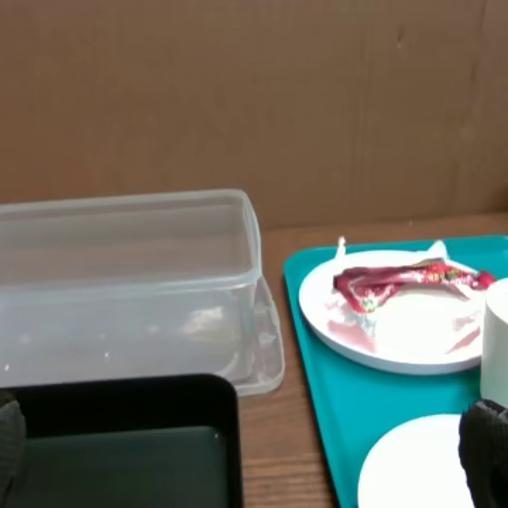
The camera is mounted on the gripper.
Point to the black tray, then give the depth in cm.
(74, 438), 32.0cm
